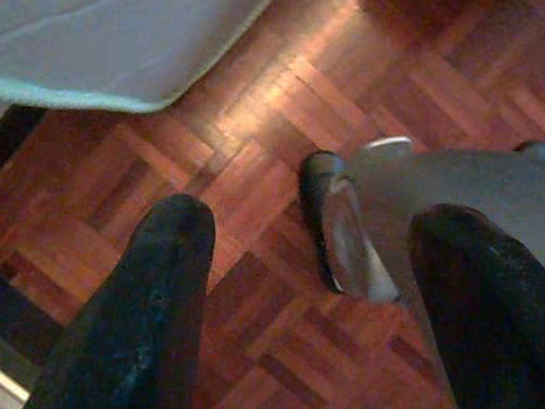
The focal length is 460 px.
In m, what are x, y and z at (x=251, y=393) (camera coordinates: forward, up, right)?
(0.690, -0.288, -0.032)

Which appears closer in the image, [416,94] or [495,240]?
[495,240]

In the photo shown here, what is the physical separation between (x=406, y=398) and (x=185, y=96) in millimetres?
551

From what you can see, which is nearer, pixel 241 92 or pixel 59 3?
pixel 59 3

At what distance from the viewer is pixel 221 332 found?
2.216 feet

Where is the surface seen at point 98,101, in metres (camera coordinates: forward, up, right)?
(0.377, 0.086, -0.145)

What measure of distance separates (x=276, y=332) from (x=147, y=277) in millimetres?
631

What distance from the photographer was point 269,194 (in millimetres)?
644

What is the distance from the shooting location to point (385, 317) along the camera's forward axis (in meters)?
0.66

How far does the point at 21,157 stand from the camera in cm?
63.6

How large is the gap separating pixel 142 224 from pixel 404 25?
0.60 metres

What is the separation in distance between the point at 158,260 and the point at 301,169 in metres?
0.56

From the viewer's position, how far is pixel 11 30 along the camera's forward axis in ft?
0.75

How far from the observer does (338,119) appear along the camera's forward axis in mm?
625

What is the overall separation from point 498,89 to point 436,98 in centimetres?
8.5

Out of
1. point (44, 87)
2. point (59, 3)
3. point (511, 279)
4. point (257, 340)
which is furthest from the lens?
point (257, 340)

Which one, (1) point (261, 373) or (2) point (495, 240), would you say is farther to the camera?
(1) point (261, 373)

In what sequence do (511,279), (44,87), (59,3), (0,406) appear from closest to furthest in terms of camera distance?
(511,279)
(59,3)
(44,87)
(0,406)

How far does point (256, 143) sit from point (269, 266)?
0.578 ft

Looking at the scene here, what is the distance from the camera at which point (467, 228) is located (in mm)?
84

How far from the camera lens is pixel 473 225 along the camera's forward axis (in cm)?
8.4

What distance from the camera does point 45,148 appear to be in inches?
24.94

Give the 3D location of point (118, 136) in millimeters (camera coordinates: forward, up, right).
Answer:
(632, 95, -215)
